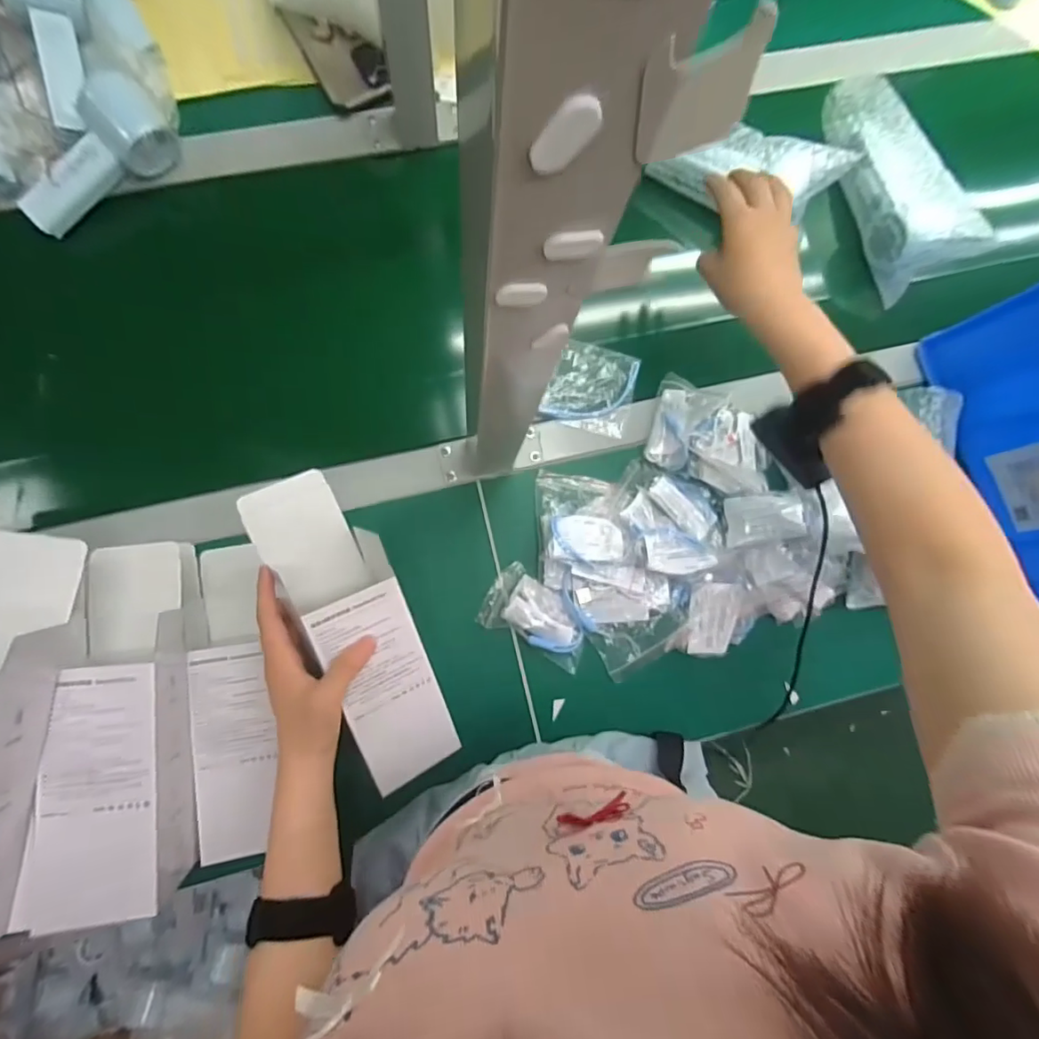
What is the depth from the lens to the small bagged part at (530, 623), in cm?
51.4
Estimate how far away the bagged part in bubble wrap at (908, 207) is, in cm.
54.5
